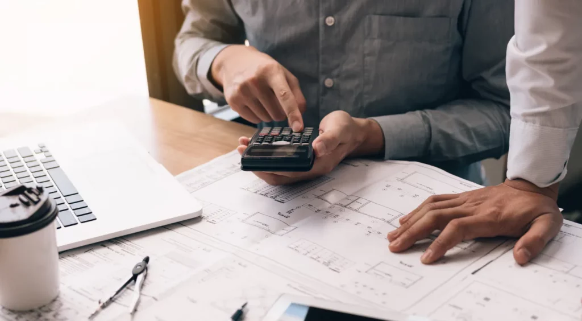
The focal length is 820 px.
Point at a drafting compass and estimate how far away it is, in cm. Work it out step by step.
Location: (137, 289)
Edge pixels: (92, 318), (149, 256)
Size in pixels = √((149 − 92)² + (318 − 256)²) = 84 px
Actual size ≈ 8.5 cm
Depth = focal length × actual size ÷ size in pixels = 820 × 8.5 ÷ 84 = 83.0 cm
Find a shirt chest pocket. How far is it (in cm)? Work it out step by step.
Location: (404, 62)
Edge pixels: (375, 115), (430, 18)
Size in pixels = √((430 − 375)² + (115 − 18)²) = 112 px
Actual size ≈ 16.2 cm
Depth = focal length × actual size ÷ size in pixels = 820 × 16.2 ÷ 112 = 118.6 cm
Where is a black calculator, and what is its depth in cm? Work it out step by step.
Location: (280, 150)
Edge pixels: (242, 156), (311, 146)
Size in pixels = √((311 − 242)² + (156 − 146)²) = 70 px
Actual size ≈ 8.3 cm
Depth = focal length × actual size ÷ size in pixels = 820 × 8.3 ÷ 70 = 97.2 cm
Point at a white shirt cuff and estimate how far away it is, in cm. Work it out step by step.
Location: (539, 152)
Edge pixels: (508, 155), (571, 149)
Size in pixels = √((571 − 508)² + (155 − 149)²) = 63 px
Actual size ≈ 7.1 cm
Depth = focal length × actual size ÷ size in pixels = 820 × 7.1 ÷ 63 = 92.4 cm
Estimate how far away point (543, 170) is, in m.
0.93
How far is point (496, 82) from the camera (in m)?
1.17
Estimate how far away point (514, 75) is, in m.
0.96
